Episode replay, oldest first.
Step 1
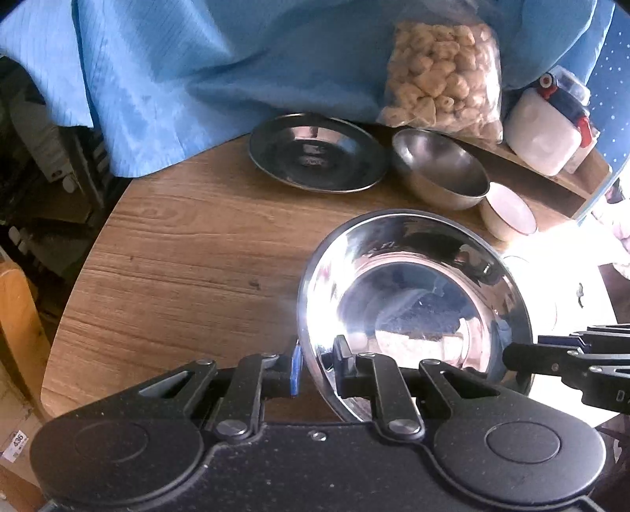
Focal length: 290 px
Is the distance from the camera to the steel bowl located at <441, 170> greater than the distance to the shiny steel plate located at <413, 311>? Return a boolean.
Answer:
True
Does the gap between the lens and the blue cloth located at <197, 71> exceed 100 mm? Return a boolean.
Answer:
True
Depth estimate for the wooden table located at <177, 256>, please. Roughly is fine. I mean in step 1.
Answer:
230 mm.
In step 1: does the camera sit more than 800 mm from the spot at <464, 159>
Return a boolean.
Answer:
False
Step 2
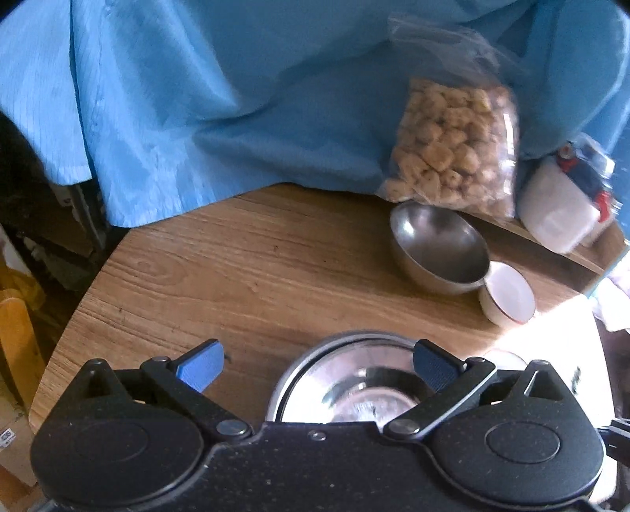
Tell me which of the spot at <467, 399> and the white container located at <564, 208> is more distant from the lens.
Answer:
The white container located at <564, 208>.
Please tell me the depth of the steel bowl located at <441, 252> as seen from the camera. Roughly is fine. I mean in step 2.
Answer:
317 mm.
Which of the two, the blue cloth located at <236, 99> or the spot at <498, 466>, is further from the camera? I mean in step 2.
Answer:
The blue cloth located at <236, 99>.
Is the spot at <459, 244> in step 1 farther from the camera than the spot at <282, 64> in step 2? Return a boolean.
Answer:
False
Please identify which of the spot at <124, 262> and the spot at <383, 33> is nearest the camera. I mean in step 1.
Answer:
The spot at <124, 262>.
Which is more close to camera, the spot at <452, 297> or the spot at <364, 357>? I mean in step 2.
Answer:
The spot at <364, 357>.
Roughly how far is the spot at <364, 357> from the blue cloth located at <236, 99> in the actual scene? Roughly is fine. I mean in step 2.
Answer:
300 mm.
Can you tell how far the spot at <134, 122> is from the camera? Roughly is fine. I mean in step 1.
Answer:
222 mm.
